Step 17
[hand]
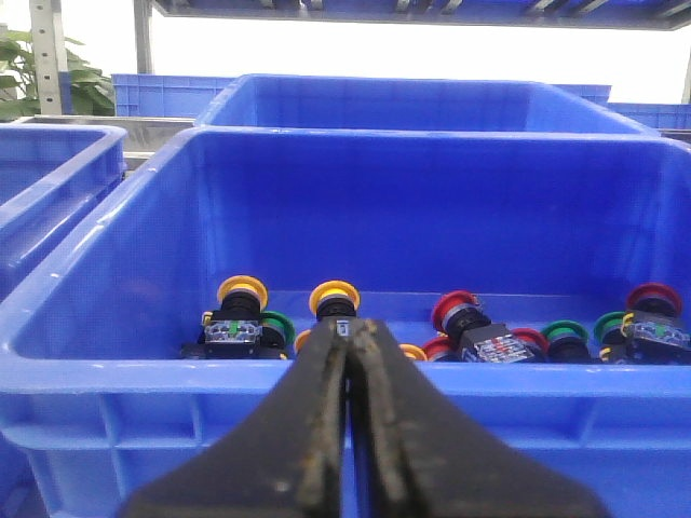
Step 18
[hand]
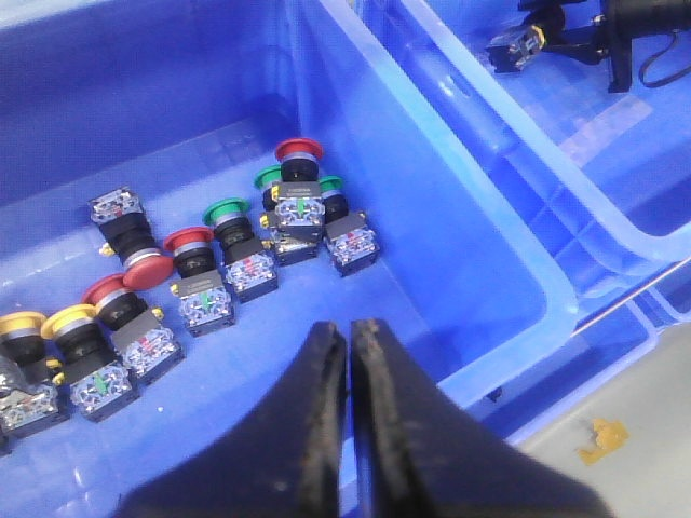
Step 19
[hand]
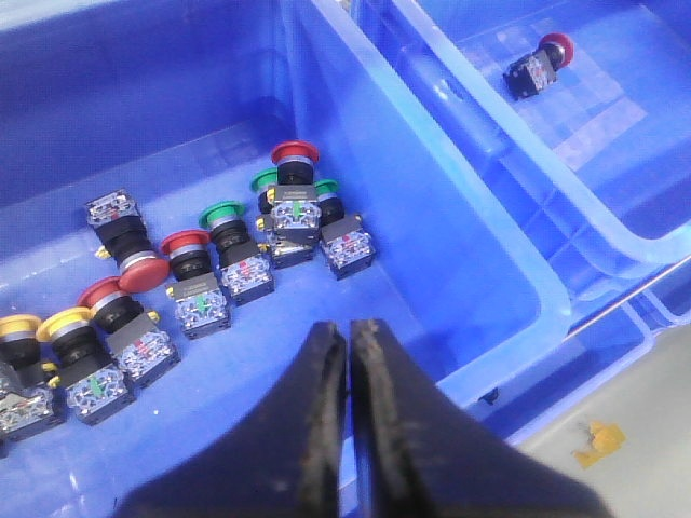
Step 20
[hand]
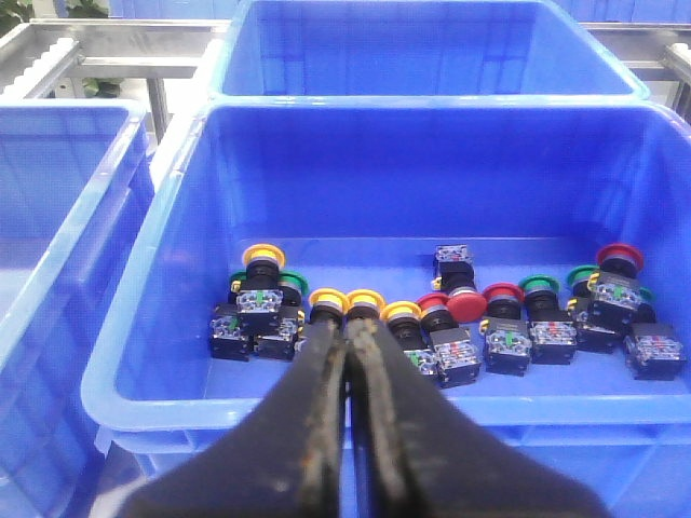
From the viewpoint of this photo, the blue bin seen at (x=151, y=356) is 315mm away.
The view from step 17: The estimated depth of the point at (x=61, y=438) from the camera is 180mm.
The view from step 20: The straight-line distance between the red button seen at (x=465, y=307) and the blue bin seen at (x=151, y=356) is 278mm.
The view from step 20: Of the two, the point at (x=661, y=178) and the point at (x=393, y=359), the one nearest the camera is the point at (x=393, y=359).
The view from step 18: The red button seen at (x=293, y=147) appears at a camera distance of 412mm.
